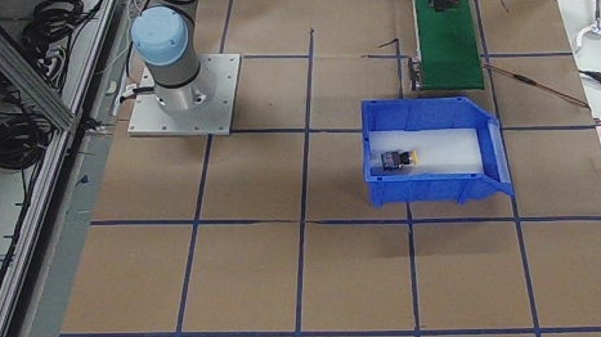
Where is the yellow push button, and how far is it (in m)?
(390, 160), 1.073 m
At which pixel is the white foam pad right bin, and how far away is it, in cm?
(440, 152), 111.2 cm
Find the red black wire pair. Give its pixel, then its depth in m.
(514, 75), 1.259 m
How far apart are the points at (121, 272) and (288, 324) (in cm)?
37.7
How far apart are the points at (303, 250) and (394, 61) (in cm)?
57.3
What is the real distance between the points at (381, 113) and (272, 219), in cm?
34.4
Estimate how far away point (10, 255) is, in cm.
169.9
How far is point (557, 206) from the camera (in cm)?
107.1
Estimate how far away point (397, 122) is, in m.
1.126
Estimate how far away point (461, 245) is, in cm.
103.0
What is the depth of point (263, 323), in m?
0.956
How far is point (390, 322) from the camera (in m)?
0.954
